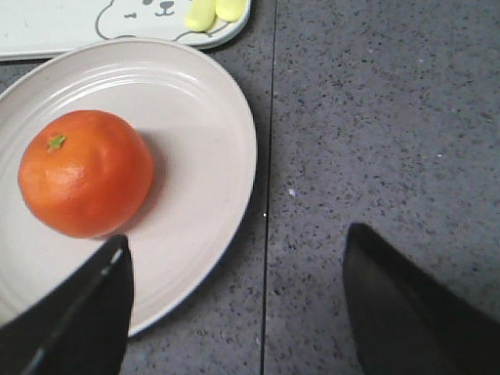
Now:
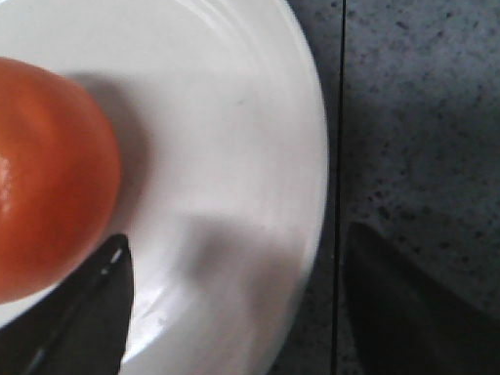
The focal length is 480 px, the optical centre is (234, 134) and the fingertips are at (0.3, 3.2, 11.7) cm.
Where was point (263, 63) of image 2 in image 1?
[228, 119]
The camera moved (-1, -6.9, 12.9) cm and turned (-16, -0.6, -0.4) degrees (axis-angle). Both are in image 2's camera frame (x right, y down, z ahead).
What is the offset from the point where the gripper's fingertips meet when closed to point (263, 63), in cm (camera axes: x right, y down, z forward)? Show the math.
In image 1: (228, 119)
Lens distortion: small
Corrected for the turn = (228, 119) rotated by (16, 0.6, 0.4) degrees = (233, -20)
Shift in y = -20 - 63 = -83 px
Pixels from centre = -20 - 134 = -154 px
Depth = (focal length * move down - pixels from centre * move ahead) / shift = (480 * (-6.9) - (-154) * 12.9) / (-83) = (-3312 - (-1986.6)) / (-83) = -1325.4 / (-83) = 16.0 cm
Right of the camera = (x - centre x) * depth / focal length = (263 - 234) * 16.0 / 480 = 1.0 cm
Down from the camera = (y - centre y) * depth / focal length = (63 - 134) * 16.0 / 480 = -2.4 cm
From the fingertips = (right, down, depth) - fingertips = (1.0, -2.4, 16.0) - (0.3, 3.2, 11.7) = (0.7, -5.6, 4.3) cm
Would closing now pinch that exact spot? no
